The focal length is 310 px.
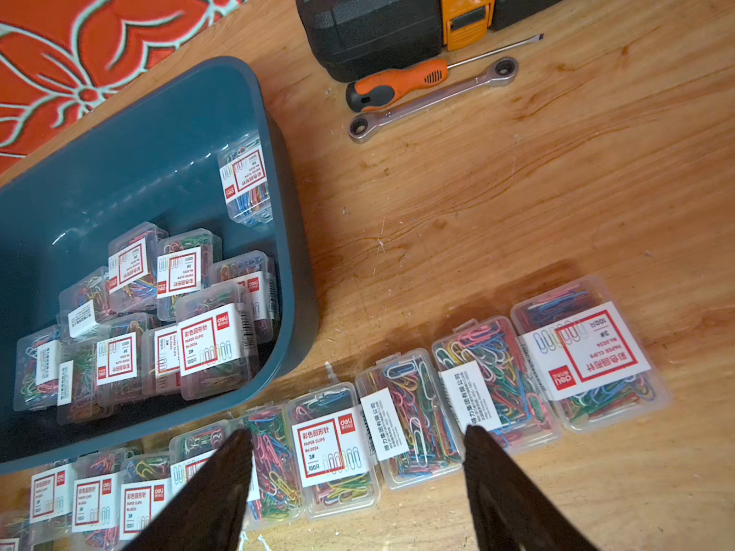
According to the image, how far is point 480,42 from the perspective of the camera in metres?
0.25

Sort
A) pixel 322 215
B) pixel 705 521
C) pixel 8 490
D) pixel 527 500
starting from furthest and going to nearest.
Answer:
pixel 8 490 > pixel 322 215 > pixel 705 521 > pixel 527 500

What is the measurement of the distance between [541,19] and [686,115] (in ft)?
0.40

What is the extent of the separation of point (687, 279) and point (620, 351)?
0.221 feet

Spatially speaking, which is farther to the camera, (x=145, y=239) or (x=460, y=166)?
(x=145, y=239)

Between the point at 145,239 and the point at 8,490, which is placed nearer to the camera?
the point at 145,239

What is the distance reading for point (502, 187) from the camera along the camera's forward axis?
0.23 meters

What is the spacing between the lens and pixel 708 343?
0.583ft

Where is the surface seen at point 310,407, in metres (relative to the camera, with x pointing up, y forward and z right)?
(-0.085, 0.214, -0.040)

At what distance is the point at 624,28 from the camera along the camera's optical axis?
8.81 inches

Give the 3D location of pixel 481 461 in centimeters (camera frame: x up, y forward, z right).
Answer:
(-4.8, 8.8, 3.1)

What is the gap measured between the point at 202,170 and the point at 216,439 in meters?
0.24

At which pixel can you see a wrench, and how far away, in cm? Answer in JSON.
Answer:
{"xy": [433, 97], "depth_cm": 25.3}

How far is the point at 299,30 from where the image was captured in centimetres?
31.9

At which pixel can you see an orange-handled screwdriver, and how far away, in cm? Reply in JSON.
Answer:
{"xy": [398, 80], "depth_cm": 24.8}

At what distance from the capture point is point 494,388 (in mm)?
183

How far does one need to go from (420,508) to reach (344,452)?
0.195ft

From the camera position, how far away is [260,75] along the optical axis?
0.32 metres

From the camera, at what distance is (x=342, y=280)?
250 mm
